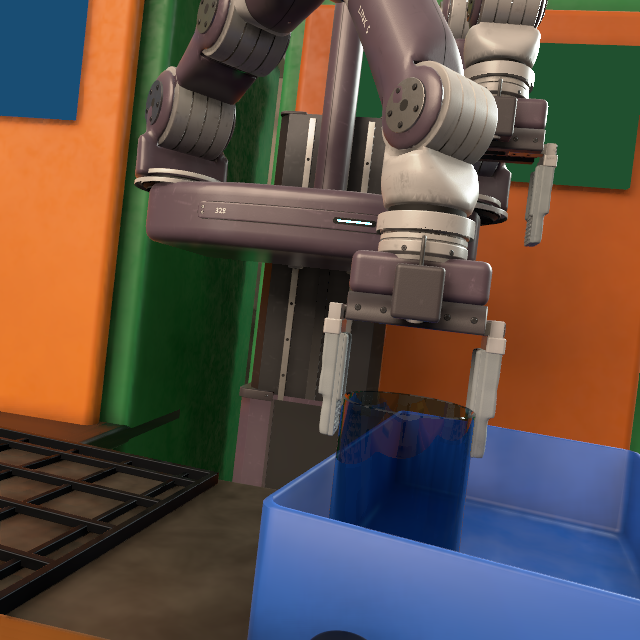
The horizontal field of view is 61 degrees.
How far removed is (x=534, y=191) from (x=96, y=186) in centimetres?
97.3

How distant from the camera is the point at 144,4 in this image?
1220mm

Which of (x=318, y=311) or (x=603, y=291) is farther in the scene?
(x=603, y=291)

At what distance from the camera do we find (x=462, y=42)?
0.703 metres

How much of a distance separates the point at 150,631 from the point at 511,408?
91.6 centimetres

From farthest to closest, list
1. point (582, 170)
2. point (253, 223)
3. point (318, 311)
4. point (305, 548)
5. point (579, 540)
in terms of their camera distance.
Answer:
point (582, 170), point (318, 311), point (253, 223), point (579, 540), point (305, 548)

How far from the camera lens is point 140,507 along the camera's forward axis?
48.4cm

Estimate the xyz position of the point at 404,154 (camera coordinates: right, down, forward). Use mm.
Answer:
(57, -112, 368)

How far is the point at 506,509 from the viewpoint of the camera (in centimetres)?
57.2

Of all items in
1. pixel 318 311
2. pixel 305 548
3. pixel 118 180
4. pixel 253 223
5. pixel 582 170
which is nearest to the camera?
pixel 305 548

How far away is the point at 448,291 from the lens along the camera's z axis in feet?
1.207

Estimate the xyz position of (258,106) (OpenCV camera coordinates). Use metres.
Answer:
(-0.211, -0.733, 1.870)

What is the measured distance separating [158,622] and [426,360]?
863 millimetres

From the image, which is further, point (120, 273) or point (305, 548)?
point (120, 273)

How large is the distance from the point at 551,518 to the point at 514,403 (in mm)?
554

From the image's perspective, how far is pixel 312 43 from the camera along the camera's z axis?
1156 mm

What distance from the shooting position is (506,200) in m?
0.697

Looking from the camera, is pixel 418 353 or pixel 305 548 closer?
pixel 305 548

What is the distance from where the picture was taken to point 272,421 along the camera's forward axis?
91.1 centimetres

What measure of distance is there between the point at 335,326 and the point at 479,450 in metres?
0.131

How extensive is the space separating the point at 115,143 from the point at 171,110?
0.546m

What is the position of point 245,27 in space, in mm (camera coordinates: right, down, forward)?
(-84, -329, 613)

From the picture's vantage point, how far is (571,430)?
107.2cm
